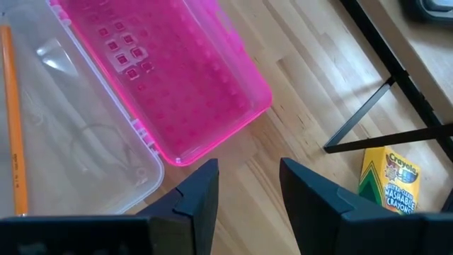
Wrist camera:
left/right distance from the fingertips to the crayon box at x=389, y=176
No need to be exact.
right: 8in
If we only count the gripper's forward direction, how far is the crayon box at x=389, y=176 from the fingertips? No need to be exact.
6in
